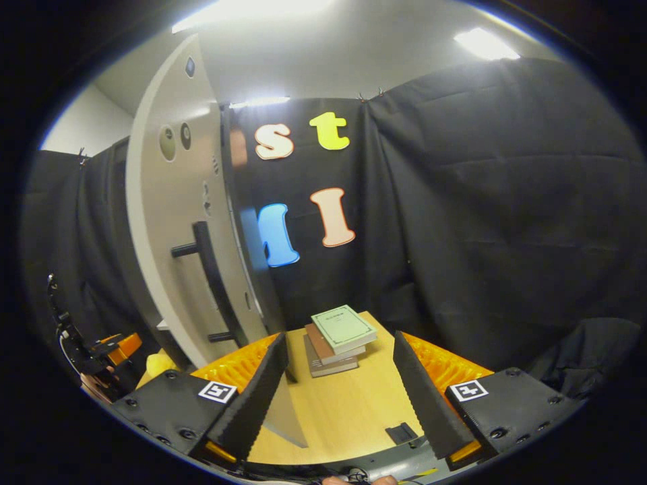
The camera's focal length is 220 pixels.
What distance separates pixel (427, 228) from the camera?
The distance from the camera to pixel (427, 228) is 87.1 cm.

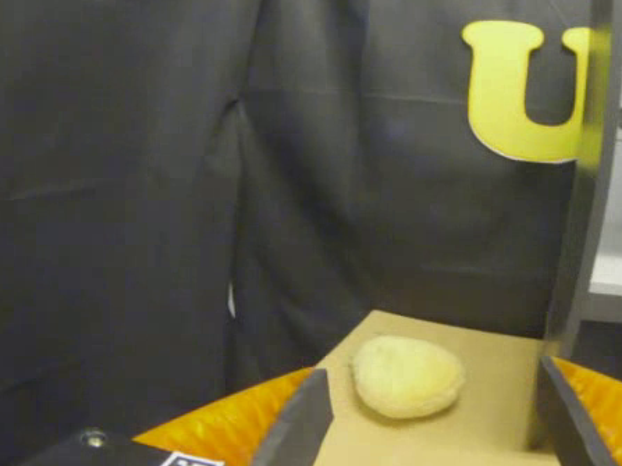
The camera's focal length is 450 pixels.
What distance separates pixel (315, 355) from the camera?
The distance from the camera to pixel (315, 355) is 117.3 cm.

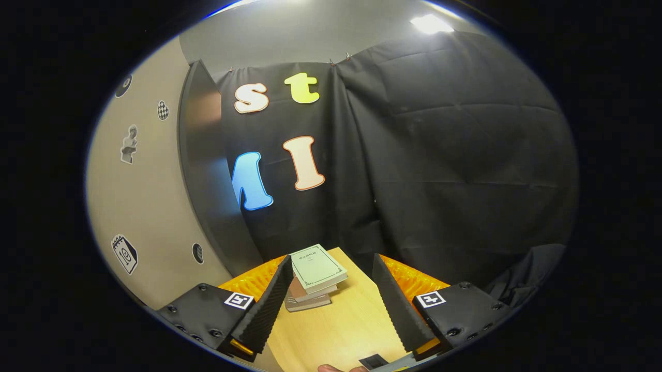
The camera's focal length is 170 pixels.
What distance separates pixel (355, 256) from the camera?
The distance from the camera to pixel (355, 256) is 96.8 cm.

